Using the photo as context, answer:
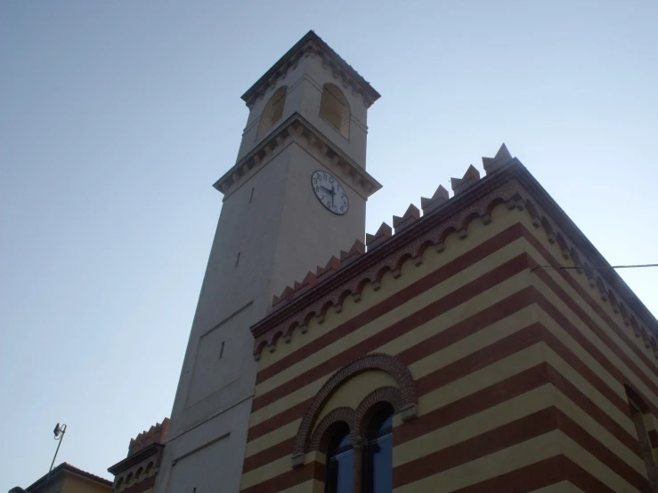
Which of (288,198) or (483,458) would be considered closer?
(483,458)

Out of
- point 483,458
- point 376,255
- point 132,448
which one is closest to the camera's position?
point 483,458

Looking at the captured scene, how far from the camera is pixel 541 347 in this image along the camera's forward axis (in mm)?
10000

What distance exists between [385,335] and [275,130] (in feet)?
34.1

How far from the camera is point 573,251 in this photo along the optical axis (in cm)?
1257

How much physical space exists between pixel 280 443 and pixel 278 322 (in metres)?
2.99

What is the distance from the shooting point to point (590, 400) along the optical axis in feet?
34.5

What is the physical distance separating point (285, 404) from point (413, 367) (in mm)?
3474

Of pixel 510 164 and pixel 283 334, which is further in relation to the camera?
pixel 283 334

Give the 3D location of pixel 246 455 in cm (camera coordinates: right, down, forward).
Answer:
(-170, 429, 1404)

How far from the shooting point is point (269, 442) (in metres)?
13.7

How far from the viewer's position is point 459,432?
10.3 m

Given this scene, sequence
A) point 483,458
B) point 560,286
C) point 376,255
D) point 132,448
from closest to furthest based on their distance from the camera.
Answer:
point 483,458 → point 560,286 → point 376,255 → point 132,448

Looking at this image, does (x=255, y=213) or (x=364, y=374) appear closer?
(x=364, y=374)

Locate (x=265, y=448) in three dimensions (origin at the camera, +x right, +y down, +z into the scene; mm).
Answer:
(-1267, 4041, 13680)

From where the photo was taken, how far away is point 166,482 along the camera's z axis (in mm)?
16078

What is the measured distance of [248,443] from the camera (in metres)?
14.2

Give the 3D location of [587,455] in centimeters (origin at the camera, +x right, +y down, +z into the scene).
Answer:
(363, 294, 961)

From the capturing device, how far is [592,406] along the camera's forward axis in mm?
10484

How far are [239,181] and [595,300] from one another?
41.4ft

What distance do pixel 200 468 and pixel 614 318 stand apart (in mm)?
9390

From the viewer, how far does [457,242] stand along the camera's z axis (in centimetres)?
1229

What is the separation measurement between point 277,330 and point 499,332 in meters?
6.12
